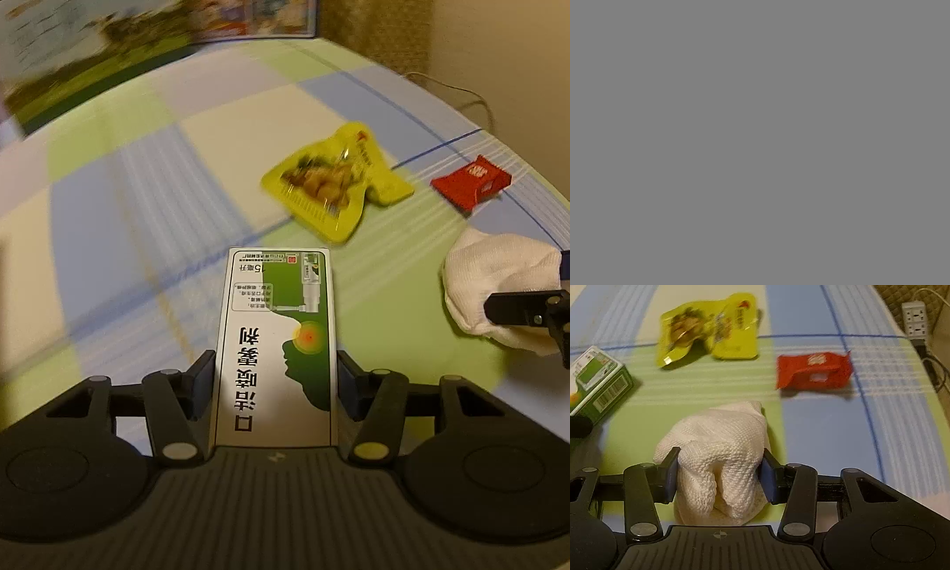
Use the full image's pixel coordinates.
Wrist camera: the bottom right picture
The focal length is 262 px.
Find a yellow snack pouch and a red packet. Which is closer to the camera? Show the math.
Yellow snack pouch: pixel (709, 332), depth: about 24.9 cm
Red packet: pixel (813, 372), depth: about 19.7 cm
Compare the depths: 19.7 < 24.9
Closer: red packet
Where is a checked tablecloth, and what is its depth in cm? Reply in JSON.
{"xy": [818, 290], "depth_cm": 29.7}
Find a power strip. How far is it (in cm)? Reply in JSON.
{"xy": [914, 319], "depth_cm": 56.4}
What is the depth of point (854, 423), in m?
0.19
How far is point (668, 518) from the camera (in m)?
0.15
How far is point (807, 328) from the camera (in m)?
0.26
